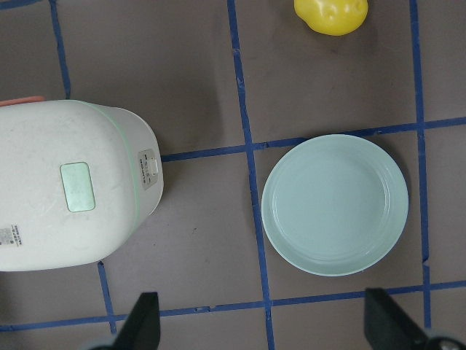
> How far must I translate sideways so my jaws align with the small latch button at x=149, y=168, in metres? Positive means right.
-0.111
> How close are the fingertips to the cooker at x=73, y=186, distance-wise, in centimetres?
22.5
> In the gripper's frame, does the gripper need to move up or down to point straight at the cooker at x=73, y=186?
up
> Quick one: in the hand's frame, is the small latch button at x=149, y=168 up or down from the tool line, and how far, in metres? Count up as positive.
0.045
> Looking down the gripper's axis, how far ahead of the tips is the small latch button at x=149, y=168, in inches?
9.2
